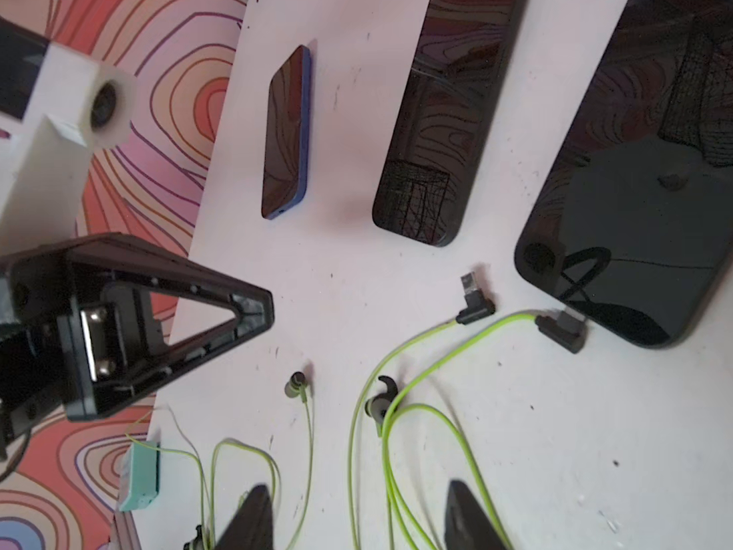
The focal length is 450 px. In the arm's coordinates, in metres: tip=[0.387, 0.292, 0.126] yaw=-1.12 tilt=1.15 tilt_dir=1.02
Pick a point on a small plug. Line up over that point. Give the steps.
Small plug: pixel (478, 309)
Spot straight below the gripper: (605, 491)
Offset right in the picture ≈ -0.042 m
Offset up in the picture ≈ 0.072 m
Picture right, in the arm's axes = (cos(yaw), sin(yaw)) = (cos(-1.12), sin(-1.12)) = (0.436, -0.900)
Picture up, in the arm's axes = (-sin(yaw), cos(yaw)) = (0.900, 0.436)
Move = offset right × picture right + offset up × picture up = -0.042 × (0.436, -0.900) + 0.072 × (0.900, 0.436) = (0.046, 0.069) m
New position = tip + move = (0.387, 0.292) + (0.046, 0.069) = (0.433, 0.361) m
Length of the move = √(0.046² + 0.069²) = 0.083 m
Lined up before the move (within 0.02 m)? 0.083 ≥ 0.02, so no
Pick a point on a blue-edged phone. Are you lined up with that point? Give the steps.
Blue-edged phone: pixel (291, 83)
Spot straight below the gripper: (605, 491)
Offset right in the picture ≈ -0.219 m
Offset up in the picture ≈ 0.321 m
Picture right, in the arm's axes = (cos(yaw), sin(yaw)) = (cos(-1.12), sin(-1.12)) = (0.436, -0.900)
Picture up, in the arm's axes = (-sin(yaw), cos(yaw)) = (0.900, 0.436)
Move = offset right × picture right + offset up × picture up = -0.219 × (0.436, -0.900) + 0.321 × (0.900, 0.436) = (0.193, 0.337) m
New position = tip + move = (0.387, 0.292) + (0.193, 0.337) = (0.580, 0.629) m
Length of the move = √(0.193² + 0.337²) = 0.388 m
Lined up (within 0.02 m)? 0.388 ≥ 0.02, so no
